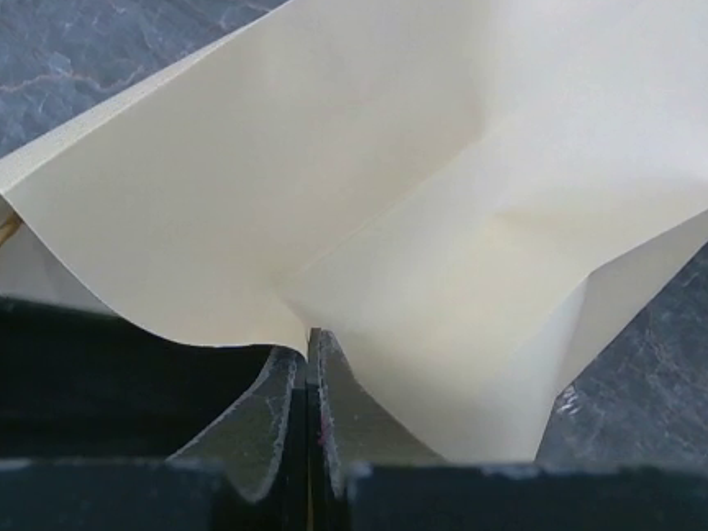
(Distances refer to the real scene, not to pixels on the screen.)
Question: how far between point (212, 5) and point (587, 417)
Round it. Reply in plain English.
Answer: The Euclidean distance from point (212, 5) to point (587, 417) measures 15 inches.

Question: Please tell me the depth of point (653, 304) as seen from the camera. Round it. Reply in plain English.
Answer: The image puts point (653, 304) at a depth of 15 inches.

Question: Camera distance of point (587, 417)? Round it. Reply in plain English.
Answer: The camera depth at point (587, 417) is 16 inches.

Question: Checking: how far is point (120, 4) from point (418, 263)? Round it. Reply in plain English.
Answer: Point (418, 263) lies at a distance from point (120, 4) of about 17 inches.

